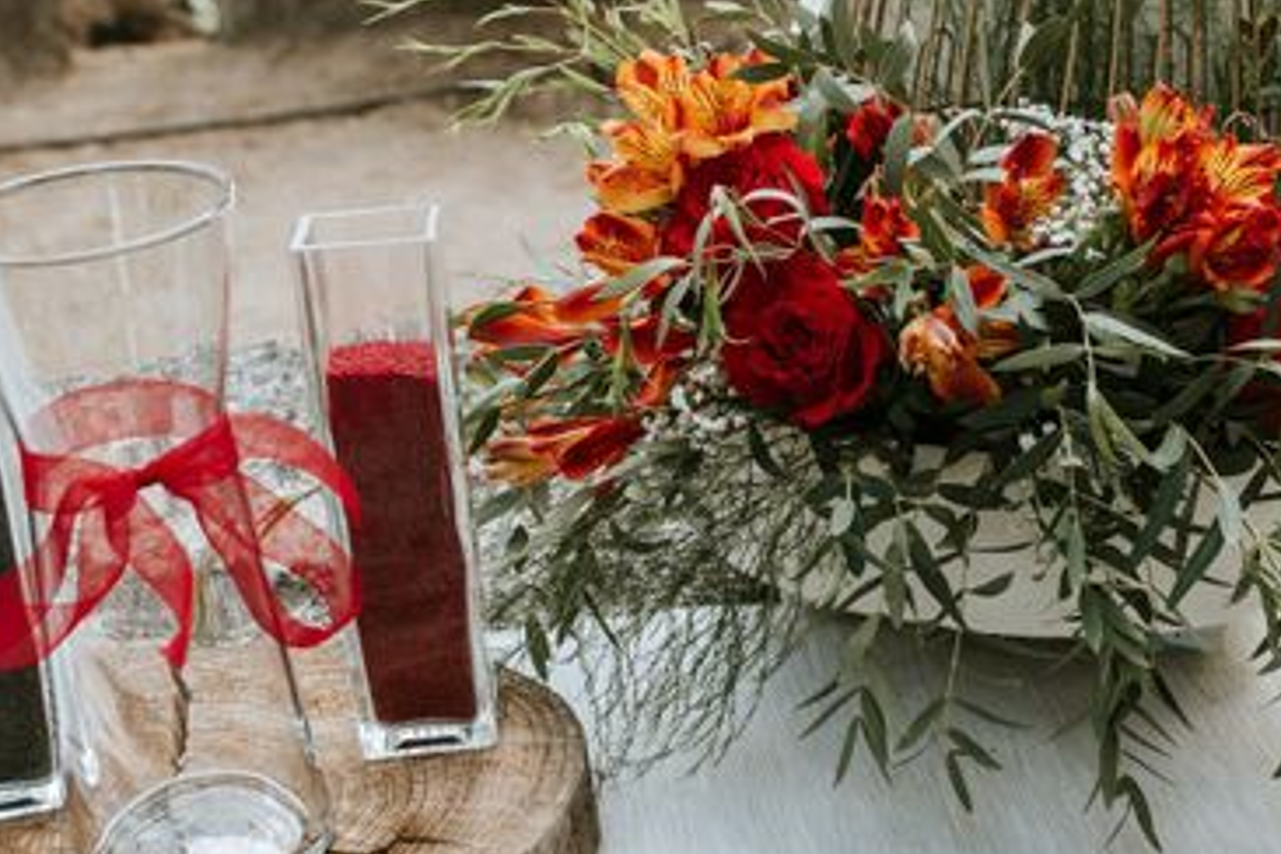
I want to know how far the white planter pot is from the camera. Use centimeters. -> 114.8 centimetres
